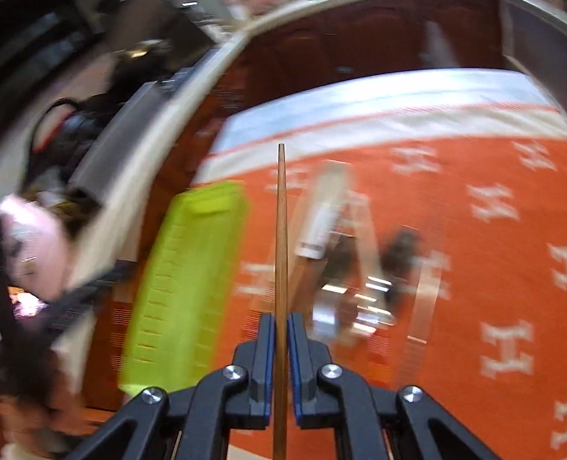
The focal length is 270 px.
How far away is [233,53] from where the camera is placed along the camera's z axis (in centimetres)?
78.6

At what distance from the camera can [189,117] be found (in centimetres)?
60.8

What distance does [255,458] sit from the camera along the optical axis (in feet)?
0.597

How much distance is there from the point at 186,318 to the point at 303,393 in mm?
288

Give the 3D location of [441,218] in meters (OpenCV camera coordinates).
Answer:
(0.159, -0.014, 0.233)

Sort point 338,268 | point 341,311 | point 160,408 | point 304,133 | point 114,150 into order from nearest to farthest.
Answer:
1. point 160,408
2. point 341,311
3. point 338,268
4. point 304,133
5. point 114,150

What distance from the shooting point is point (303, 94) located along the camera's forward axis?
0.498 meters

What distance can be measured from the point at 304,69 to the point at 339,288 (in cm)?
108.0

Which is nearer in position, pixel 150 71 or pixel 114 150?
pixel 114 150

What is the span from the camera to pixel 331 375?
7.3cm

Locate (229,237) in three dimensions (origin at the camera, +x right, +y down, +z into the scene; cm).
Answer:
(-6.6, 0.9, 31.7)

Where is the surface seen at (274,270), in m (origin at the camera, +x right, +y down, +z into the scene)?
(-0.011, 0.046, 0.294)

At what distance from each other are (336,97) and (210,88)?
1.443ft

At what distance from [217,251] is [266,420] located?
30.2 centimetres

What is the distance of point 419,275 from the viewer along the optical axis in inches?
8.49

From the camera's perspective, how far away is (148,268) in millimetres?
475

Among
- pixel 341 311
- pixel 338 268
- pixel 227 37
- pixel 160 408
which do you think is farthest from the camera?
pixel 227 37

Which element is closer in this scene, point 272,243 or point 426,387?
point 426,387

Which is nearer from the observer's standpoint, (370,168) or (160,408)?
(160,408)

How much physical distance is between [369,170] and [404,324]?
0.616 feet

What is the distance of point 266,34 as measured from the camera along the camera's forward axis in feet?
2.871

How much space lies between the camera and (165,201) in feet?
1.748

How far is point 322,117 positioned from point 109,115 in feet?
2.714
